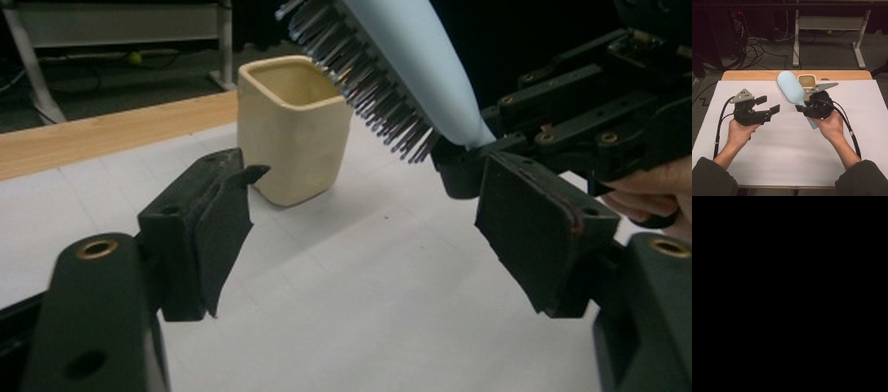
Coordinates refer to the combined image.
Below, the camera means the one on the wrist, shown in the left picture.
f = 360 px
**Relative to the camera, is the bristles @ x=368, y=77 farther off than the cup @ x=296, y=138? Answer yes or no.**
no

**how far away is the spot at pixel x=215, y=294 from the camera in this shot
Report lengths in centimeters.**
8.3

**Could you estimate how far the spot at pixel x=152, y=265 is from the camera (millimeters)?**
71

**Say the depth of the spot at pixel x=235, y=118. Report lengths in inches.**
17.9

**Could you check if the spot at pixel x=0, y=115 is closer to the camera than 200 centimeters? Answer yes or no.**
yes

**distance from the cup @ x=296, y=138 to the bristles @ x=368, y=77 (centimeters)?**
14.0

